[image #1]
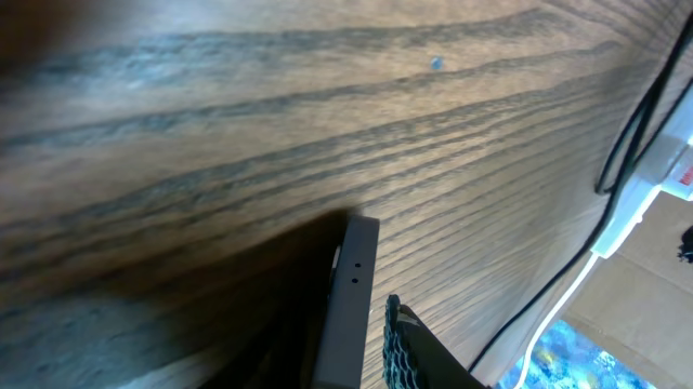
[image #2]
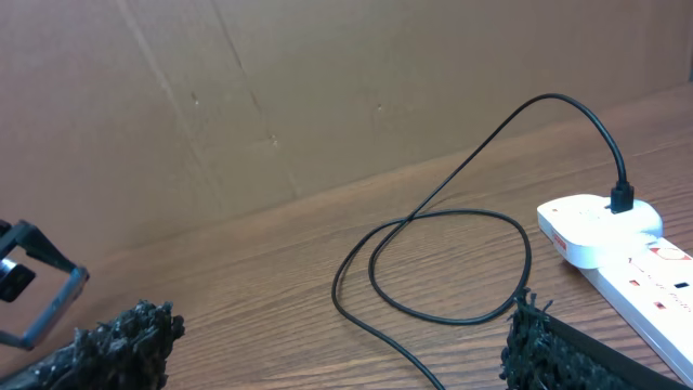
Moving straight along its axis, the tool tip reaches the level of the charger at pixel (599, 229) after 17.0 centimetres.
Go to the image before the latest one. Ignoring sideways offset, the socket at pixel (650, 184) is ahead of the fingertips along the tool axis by 26.3 centimetres.
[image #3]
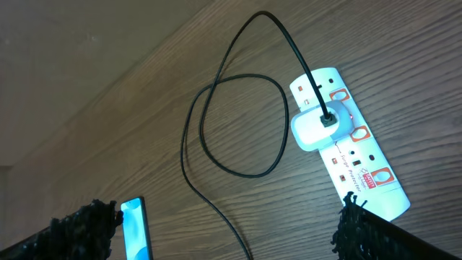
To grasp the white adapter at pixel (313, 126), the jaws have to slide right.
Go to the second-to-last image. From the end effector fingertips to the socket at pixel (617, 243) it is 27.4 centimetres.
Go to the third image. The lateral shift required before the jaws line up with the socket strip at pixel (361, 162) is 15.8 centimetres right.
